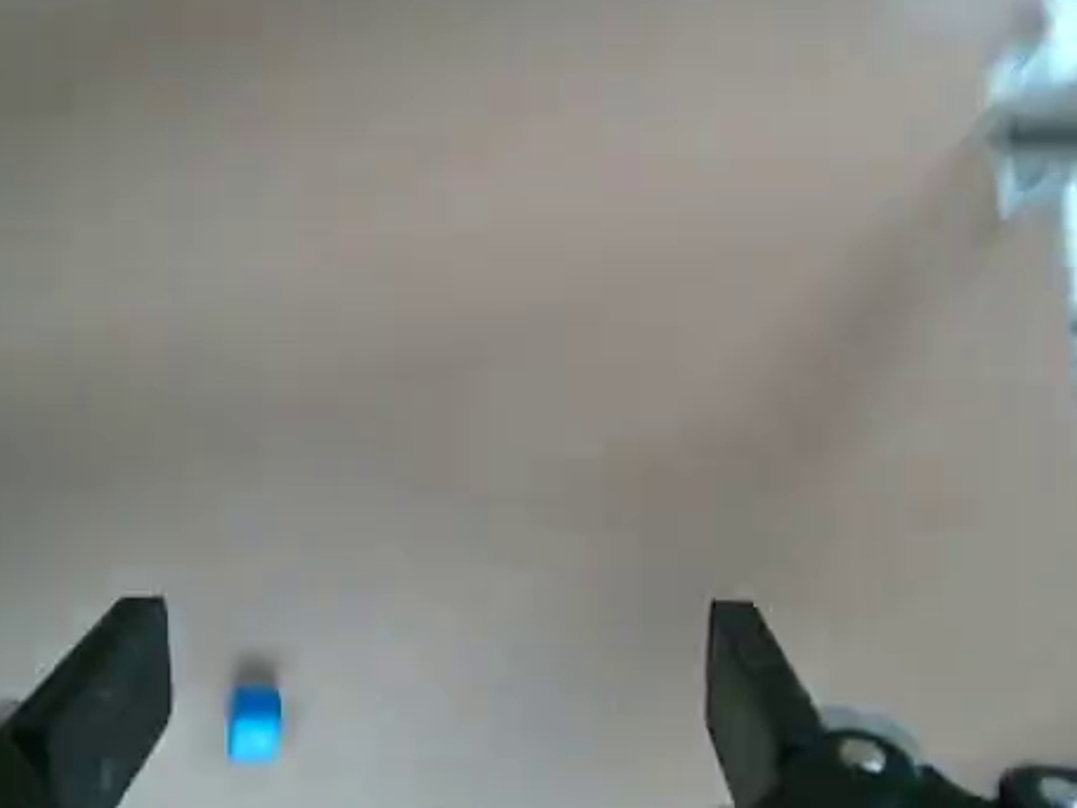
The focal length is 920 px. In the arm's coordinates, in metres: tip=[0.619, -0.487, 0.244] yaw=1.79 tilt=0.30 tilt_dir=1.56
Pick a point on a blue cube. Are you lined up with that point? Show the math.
Blue cube: pixel (256, 728)
Going straight down, the gripper lands at: (314, 333)
Offset right in the picture ≈ -0.033 m
Offset up in the picture ≈ -0.164 m
Picture right, in the arm's axes = (cos(yaw), sin(yaw)) = (cos(1.79), sin(1.79)) = (-0.217, 0.976)
Picture up, in the arm's axes = (-sin(yaw), cos(yaw)) = (-0.976, -0.217)
Move = offset right * picture right + offset up * picture up = -0.033 * (-0.217, 0.976) + (-0.164) * (-0.976, -0.217) = (0.167, 0.003) m
New position = tip + move = (0.619, -0.487) + (0.167, 0.003) = (0.786, -0.484) m
Distance to move = sqrt(0.167^2 + 0.003^2) = 0.167 m
Lined up (within 0.02 m)? 0.167 >= 0.02, so no
